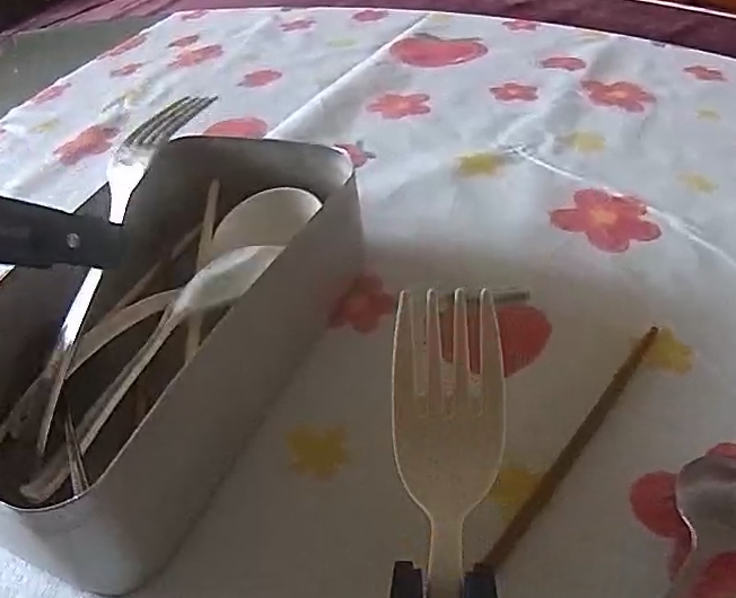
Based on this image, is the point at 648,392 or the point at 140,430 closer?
the point at 140,430

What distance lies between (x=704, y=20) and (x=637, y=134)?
0.718 metres

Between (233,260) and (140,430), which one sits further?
(233,260)

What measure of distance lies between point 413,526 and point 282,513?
0.046m

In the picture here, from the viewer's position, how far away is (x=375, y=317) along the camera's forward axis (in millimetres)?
306

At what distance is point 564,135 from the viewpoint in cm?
42.2

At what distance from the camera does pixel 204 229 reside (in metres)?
0.334

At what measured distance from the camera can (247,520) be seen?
232 mm

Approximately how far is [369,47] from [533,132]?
0.717 ft

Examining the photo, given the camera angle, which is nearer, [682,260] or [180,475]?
[180,475]

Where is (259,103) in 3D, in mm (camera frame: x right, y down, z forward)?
(-84, -150, 512)

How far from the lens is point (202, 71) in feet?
1.943

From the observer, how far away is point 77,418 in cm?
27.1

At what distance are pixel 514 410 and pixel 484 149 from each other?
20.8 cm

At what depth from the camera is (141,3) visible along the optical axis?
133.7 centimetres

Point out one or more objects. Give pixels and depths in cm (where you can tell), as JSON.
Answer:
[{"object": "beige plastic fork", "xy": [446, 402], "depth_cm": 15.2}, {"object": "metal spoon", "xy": [718, 516], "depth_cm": 20.2}, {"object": "single brown chopstick", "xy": [577, 438], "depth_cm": 24.2}, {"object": "box", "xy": [252, 379], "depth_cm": 25.4}, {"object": "metal fork", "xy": [147, 141]}]

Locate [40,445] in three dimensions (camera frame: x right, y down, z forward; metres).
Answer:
(-0.139, 0.056, 0.264)

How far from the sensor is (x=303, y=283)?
275mm
